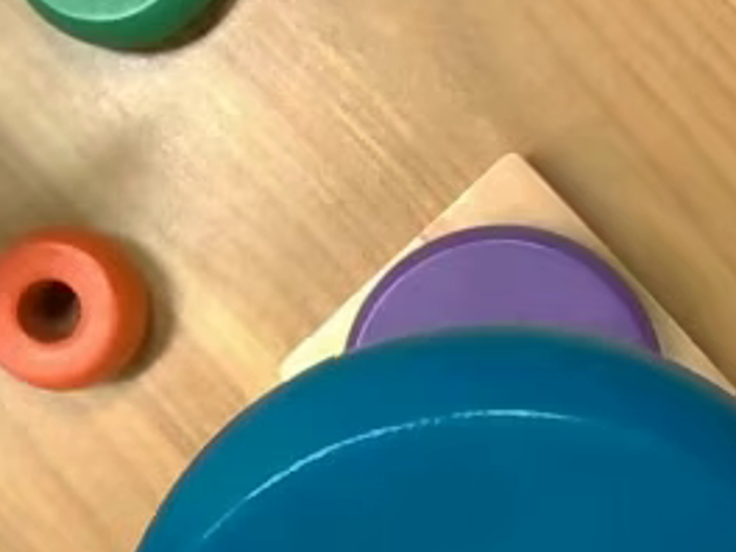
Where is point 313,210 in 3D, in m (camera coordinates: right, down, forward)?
(-0.014, -0.018, 0.298)

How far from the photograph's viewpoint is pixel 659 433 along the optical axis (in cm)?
8.4

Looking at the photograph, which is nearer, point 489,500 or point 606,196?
point 489,500

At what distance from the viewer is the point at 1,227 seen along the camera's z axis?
31.3 centimetres

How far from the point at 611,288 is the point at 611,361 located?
0.530ft

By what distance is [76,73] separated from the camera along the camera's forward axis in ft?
1.01

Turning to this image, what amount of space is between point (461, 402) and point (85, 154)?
0.795 feet

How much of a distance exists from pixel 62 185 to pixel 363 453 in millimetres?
242

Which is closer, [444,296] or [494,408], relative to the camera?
[494,408]

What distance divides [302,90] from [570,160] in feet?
0.25

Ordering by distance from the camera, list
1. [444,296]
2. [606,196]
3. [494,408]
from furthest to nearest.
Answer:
[606,196] > [444,296] > [494,408]

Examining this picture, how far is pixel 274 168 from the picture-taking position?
30.0 cm

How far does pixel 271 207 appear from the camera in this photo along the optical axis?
30.0 cm

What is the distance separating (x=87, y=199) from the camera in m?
0.31

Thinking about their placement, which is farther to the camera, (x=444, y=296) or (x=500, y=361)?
(x=444, y=296)

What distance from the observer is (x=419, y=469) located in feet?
0.28

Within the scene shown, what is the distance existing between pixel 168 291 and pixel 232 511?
0.22 metres

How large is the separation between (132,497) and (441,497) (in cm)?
24.0

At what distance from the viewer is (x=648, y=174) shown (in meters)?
0.28

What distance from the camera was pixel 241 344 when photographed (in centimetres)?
30.4

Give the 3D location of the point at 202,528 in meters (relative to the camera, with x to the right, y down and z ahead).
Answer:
(-0.013, 0.020, 0.089)

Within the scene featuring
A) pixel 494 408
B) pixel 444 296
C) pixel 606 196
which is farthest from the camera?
pixel 606 196

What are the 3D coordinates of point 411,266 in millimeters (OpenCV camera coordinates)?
(11, -2, 257)
